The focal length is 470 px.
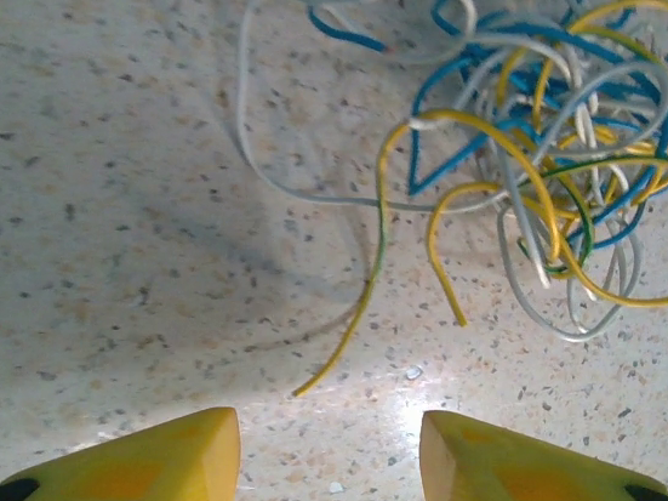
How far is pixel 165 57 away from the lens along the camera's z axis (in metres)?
0.116

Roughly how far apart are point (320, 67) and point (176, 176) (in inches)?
1.89

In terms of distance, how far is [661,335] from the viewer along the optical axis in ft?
0.550

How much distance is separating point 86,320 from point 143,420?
0.030 m

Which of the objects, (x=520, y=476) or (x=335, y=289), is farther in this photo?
(x=335, y=289)

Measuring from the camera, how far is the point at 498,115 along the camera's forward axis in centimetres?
13.0

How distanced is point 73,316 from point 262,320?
48mm

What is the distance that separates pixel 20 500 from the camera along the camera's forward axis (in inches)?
2.28

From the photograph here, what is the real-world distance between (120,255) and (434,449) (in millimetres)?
87

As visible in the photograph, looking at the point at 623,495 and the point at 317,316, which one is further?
the point at 317,316

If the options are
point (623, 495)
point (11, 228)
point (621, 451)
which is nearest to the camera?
point (623, 495)

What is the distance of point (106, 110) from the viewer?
0.114m

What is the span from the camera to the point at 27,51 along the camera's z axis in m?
0.108

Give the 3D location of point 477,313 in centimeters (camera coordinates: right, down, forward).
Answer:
(4.4, 2.0, 14.7)

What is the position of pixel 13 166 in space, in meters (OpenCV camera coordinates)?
(-0.076, -0.020, 0.109)

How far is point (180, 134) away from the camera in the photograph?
0.390ft

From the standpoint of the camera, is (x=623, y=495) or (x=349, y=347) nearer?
(x=623, y=495)

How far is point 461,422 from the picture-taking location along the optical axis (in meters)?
0.082

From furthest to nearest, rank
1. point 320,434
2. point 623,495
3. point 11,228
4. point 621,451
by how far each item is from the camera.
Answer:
point 621,451
point 320,434
point 11,228
point 623,495

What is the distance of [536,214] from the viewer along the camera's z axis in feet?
0.428

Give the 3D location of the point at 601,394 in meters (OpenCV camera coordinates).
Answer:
(0.093, 0.050, 0.163)

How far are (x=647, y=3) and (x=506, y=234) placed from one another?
8.2 centimetres
